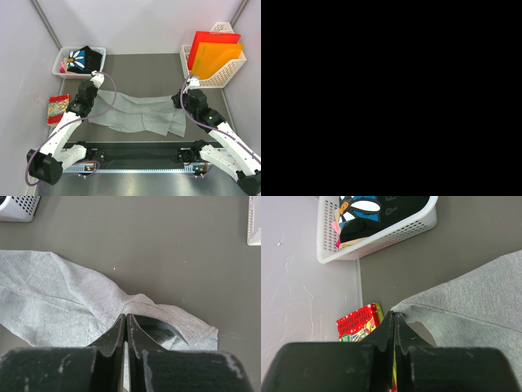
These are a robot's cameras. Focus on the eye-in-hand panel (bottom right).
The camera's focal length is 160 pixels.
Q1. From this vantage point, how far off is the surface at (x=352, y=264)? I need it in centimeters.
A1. 55.4 cm

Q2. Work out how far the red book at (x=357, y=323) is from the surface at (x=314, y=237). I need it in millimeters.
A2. 280 mm

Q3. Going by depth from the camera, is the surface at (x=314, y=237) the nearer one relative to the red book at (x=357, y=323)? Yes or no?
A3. No

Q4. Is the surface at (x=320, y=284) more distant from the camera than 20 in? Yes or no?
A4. No

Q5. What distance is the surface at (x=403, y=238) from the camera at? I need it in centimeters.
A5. 38.0 cm

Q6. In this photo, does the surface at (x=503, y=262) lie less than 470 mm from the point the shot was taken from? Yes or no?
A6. Yes

